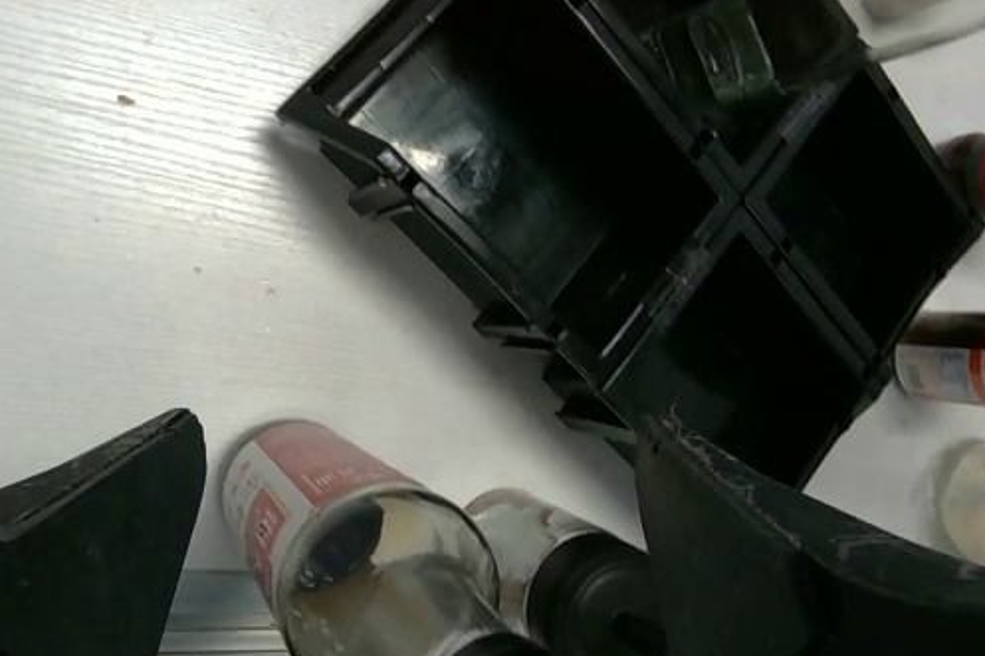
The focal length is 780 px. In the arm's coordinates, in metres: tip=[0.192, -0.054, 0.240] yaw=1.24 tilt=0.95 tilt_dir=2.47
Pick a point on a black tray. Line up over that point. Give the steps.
Black tray: at (704, 262)
Where the gripper would land: (229, 371)
Offset right in the picture ≈ 0.204 m
Offset up in the picture ≈ 0.050 m
Picture right, in the arm's axes = (cos(yaw), sin(yaw)) = (cos(1.24), sin(1.24)) = (0.325, 0.946)
Picture up, in the arm's axes = (-sin(yaw), cos(yaw)) = (-0.946, 0.325)
Move = offset right × picture right + offset up × picture up = 0.204 × (0.325, 0.946) + 0.050 × (-0.946, 0.325) = (0.019, 0.209) m
Goal = tip + move = (0.192, -0.054) + (0.019, 0.209) = (0.211, 0.155) m
Distance to move = √(0.019² + 0.209²) = 0.210 m
Lined up before moving (within 0.02 m)? 0.210 ≥ 0.02, so no
